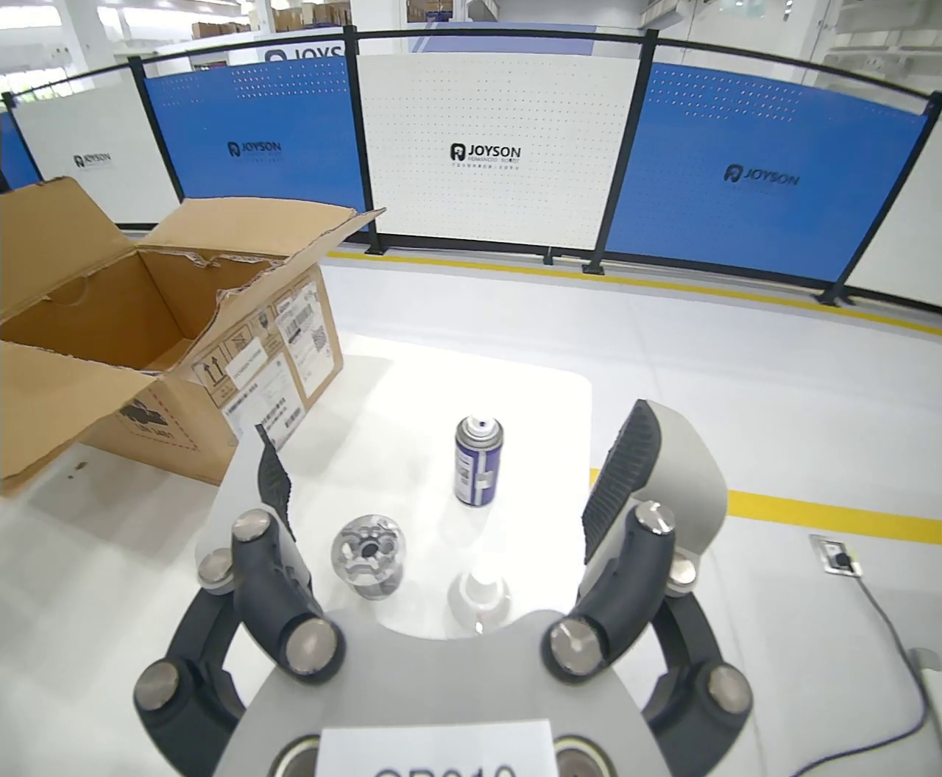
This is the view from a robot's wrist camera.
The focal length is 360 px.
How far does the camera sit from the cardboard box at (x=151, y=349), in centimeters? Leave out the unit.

51.7

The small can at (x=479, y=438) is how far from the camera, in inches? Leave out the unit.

11.7

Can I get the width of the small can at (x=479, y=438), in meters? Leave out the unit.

0.039

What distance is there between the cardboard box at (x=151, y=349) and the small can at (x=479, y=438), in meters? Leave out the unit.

0.533

